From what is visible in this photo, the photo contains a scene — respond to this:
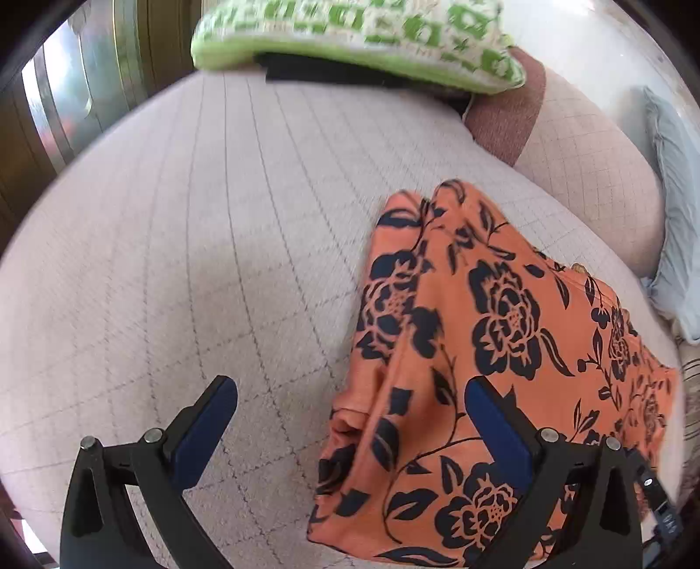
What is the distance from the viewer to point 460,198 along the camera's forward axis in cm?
18.1

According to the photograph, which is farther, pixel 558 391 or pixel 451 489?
pixel 558 391

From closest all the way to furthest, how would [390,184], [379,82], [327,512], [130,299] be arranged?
[327,512], [130,299], [390,184], [379,82]

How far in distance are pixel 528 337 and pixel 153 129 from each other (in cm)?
43.9

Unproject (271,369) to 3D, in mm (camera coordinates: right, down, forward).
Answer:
(-44, 39, 142)

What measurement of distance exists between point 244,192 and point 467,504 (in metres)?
0.269

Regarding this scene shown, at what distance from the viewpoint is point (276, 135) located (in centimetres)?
22.5

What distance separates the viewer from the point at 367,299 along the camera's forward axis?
162 mm

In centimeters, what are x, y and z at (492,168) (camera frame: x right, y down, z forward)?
(18.9, -17.3, 28.5)

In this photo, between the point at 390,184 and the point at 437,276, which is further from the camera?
the point at 390,184

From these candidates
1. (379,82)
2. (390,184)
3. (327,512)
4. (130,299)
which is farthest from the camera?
(379,82)

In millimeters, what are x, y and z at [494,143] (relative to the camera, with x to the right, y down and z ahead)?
(234, -251, 331)

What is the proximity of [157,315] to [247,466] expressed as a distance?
0.107 m

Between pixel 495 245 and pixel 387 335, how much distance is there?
10.9 cm

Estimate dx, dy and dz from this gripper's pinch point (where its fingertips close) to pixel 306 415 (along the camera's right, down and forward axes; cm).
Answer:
(-2.3, 2.7, 0.3)

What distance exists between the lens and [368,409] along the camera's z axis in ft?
0.413

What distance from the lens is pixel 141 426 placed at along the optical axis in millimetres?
111

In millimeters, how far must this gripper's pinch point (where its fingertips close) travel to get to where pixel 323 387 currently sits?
24

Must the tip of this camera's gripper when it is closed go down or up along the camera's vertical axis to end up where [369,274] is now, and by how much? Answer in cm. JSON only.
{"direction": "up", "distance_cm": 5.1}

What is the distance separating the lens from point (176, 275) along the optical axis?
15.4 centimetres

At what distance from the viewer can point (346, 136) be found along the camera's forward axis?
24.0cm

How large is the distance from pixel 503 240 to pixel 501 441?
15.6 cm

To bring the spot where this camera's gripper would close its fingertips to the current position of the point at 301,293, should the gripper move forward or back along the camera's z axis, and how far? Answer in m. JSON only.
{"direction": "forward", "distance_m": 0.037}

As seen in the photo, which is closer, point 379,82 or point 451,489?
point 451,489

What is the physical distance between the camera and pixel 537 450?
55 mm

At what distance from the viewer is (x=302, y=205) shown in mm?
196

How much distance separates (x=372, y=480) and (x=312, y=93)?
0.388 metres
